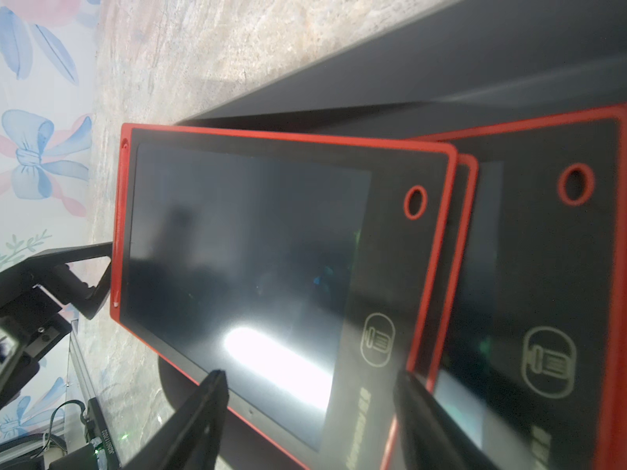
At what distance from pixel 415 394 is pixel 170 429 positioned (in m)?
0.068

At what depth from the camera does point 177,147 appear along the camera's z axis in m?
0.164

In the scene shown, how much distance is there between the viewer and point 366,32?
140 millimetres

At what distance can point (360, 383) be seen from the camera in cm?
10.0

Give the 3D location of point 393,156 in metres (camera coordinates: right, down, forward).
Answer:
(0.029, -0.027, 0.097)

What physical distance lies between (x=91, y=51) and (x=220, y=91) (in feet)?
1.505

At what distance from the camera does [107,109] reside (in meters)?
0.420

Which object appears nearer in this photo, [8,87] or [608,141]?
[608,141]

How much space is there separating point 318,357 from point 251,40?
21.0cm

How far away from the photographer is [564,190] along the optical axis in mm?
82

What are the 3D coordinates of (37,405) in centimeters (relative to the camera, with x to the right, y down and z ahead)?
(-61.4, 35.7, 58.4)

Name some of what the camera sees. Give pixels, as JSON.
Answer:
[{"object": "box", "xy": [442, 62]}]

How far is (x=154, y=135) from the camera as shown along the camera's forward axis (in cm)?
17.5

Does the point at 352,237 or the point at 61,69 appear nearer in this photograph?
the point at 352,237

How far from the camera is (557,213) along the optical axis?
83 millimetres

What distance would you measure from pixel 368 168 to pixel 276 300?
6.8 cm

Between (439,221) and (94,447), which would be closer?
(439,221)

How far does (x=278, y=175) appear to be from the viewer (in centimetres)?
12.5
